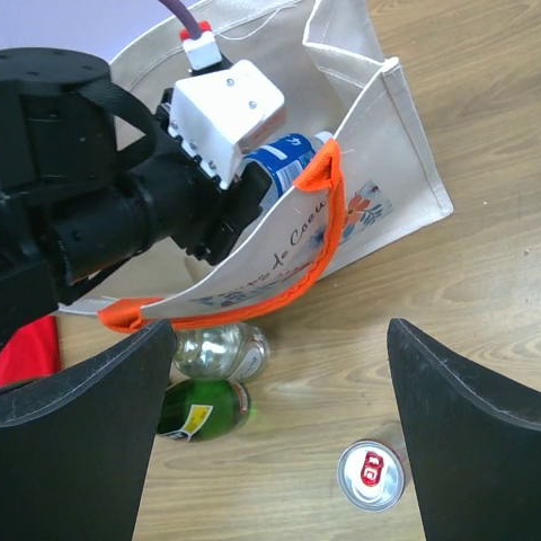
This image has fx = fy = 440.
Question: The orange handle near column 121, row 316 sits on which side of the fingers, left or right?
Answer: left

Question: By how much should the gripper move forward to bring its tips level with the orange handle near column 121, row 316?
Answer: 4.0 inches

